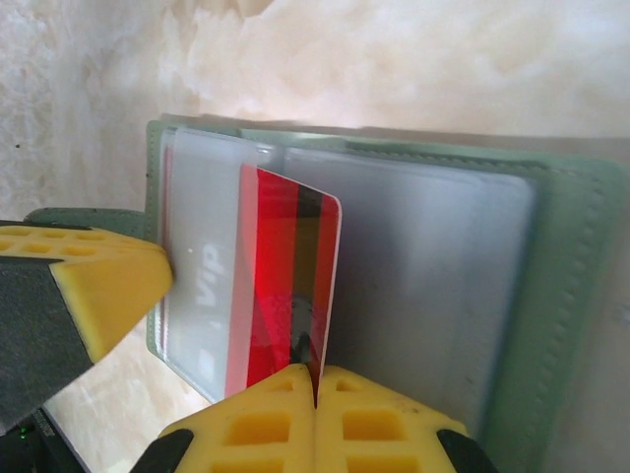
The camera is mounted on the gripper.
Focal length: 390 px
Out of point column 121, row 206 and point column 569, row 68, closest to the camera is point column 569, row 68.
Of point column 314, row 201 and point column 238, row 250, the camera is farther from point column 238, row 250.
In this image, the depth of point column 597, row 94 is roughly 6.7 cm.
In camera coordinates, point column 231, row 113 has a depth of 13.2 cm.
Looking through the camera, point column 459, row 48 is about 8.1 cm away.
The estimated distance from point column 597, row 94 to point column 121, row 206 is 19.6 cm.
